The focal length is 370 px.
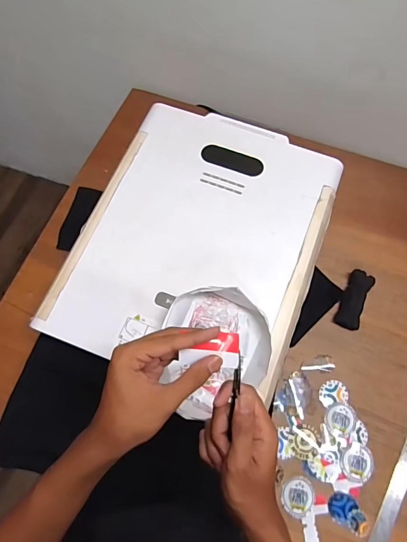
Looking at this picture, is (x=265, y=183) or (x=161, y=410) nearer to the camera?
(x=161, y=410)

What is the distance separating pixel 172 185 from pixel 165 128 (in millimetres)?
133

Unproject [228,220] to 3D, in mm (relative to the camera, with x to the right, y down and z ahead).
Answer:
(46, -92, 676)

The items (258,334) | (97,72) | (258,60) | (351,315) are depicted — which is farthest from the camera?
(97,72)

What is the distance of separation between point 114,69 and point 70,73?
19.6cm

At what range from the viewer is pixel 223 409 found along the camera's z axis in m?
0.380

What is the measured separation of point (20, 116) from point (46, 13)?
0.452 m

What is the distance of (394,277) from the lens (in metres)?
0.806

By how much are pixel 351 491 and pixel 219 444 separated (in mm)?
450

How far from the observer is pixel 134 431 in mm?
335

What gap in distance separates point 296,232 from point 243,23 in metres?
0.668

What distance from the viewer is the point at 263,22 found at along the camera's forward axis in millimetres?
955

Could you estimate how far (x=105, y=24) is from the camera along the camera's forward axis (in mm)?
1555

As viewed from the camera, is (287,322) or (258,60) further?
(258,60)

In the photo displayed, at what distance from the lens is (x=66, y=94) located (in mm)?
1666

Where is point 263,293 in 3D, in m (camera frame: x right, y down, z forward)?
(0.102, 0.037, 0.628)

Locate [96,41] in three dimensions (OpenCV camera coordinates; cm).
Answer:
(-46.0, -98.6, 160.2)

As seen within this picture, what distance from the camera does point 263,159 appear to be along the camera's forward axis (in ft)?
2.358

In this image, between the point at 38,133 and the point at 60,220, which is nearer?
the point at 60,220

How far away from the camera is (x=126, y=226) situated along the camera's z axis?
0.671 meters

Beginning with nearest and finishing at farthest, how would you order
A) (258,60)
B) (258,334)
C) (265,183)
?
(258,334) < (265,183) < (258,60)

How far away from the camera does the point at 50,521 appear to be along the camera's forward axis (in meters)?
0.324

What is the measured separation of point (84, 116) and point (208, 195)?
1293mm
